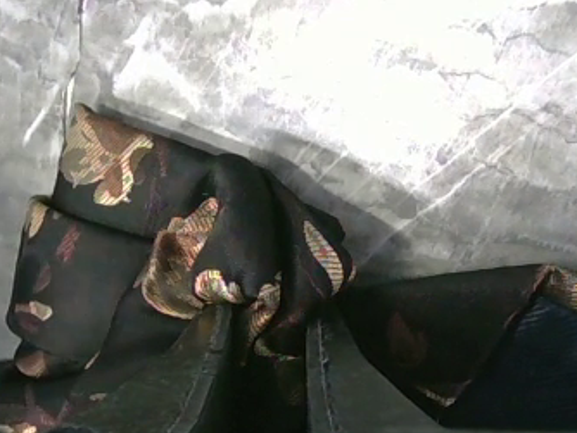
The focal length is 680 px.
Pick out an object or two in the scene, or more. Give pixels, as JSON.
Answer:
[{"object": "tie", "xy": [164, 257]}]

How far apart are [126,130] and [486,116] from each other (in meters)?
0.08

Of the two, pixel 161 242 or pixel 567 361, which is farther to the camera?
pixel 161 242

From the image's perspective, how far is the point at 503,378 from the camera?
0.403 ft

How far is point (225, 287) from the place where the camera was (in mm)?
128

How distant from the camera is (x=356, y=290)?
0.14 metres

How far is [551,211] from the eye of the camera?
12.2 centimetres

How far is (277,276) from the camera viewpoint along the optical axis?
127 mm

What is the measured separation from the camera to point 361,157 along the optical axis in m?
0.14

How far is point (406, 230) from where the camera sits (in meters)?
0.14

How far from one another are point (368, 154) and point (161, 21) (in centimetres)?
5.6

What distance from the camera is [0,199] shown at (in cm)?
20.3

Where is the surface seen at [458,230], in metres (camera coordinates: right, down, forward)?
(0.033, 0.003, 0.132)

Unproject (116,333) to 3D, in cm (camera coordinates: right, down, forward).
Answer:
(-3.7, 2.5, 14.7)

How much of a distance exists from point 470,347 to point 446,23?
0.06 metres

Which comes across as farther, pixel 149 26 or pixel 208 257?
pixel 149 26

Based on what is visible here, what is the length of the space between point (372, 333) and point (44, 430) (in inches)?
3.05
